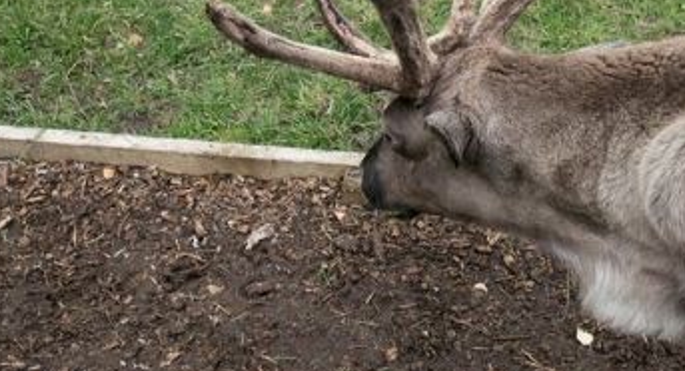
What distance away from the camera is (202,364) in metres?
3.90

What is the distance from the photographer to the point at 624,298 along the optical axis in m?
3.23

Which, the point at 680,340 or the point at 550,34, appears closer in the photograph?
the point at 680,340

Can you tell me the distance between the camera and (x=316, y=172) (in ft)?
14.4

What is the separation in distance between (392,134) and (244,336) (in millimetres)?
1084

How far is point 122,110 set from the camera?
4.93m

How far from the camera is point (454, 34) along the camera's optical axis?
10.9 ft

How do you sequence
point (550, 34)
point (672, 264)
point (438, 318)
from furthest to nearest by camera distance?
1. point (550, 34)
2. point (438, 318)
3. point (672, 264)

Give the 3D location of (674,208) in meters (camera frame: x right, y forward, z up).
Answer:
(0.91, 2.87, -0.06)

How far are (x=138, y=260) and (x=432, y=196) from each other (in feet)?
4.44

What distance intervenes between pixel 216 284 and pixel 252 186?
48cm

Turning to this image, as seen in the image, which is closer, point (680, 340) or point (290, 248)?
point (680, 340)

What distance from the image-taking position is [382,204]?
353 cm

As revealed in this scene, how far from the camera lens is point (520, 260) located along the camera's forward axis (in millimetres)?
4175

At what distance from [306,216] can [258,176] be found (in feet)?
0.93

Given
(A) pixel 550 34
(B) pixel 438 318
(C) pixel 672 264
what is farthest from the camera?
(A) pixel 550 34

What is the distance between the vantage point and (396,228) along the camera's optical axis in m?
4.26

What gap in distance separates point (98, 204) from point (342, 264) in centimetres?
102

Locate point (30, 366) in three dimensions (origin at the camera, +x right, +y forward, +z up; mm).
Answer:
(-1100, 3913, -638)

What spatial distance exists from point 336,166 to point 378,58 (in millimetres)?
1118

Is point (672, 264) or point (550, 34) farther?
point (550, 34)

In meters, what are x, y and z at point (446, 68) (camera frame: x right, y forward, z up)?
(0.32, 3.26, 0.36)

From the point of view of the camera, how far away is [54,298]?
4091 mm
